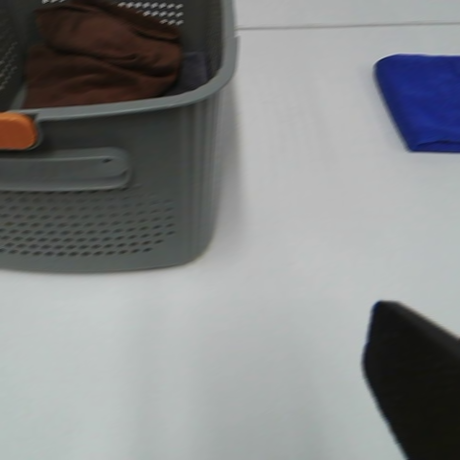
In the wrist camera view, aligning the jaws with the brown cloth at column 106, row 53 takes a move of 7.3 centimeters left and 4.8 centimeters up.
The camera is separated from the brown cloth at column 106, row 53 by 51.0 centimeters.
